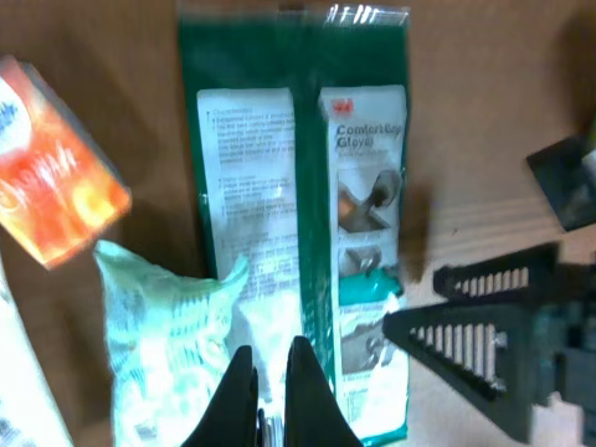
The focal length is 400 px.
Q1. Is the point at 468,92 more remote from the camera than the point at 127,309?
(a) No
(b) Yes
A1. b

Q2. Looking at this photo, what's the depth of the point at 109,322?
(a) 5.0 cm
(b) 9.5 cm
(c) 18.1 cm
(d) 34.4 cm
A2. c

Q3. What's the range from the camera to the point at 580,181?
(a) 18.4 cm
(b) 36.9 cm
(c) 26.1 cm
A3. a

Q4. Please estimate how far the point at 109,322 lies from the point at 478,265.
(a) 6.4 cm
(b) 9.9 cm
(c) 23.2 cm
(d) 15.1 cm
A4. c

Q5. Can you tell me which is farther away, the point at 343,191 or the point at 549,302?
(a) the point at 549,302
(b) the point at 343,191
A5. b

